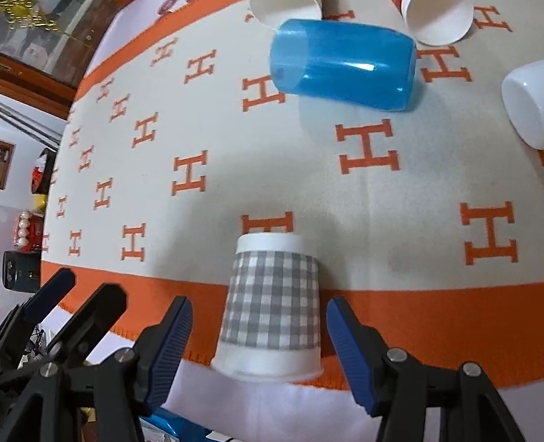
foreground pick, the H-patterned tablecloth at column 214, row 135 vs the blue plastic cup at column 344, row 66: blue plastic cup
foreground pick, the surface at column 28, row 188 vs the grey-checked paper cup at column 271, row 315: grey-checked paper cup at column 271, row 315
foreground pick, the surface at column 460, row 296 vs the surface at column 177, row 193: surface at column 460, row 296
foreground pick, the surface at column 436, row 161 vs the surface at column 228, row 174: surface at column 436, row 161
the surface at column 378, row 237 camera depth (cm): 18.4
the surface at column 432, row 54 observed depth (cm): 18.2
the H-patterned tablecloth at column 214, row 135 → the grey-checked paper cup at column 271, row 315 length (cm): 19.1
